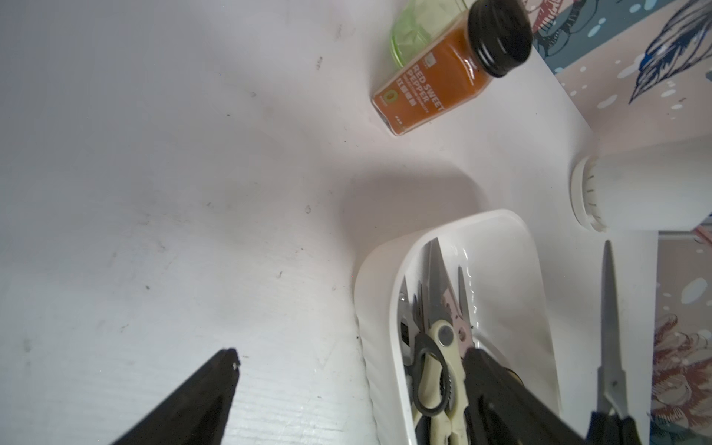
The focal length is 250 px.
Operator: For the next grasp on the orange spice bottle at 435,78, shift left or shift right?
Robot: Right.
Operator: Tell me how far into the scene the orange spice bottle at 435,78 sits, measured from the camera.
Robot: 167 mm.
